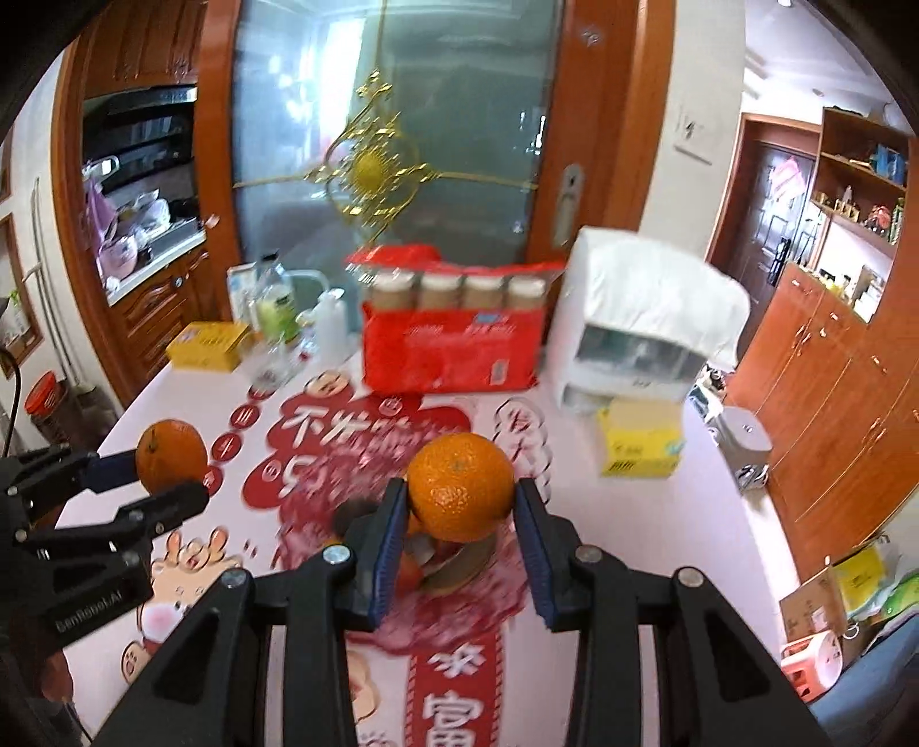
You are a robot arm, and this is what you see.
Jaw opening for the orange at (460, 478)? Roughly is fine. 4 cm
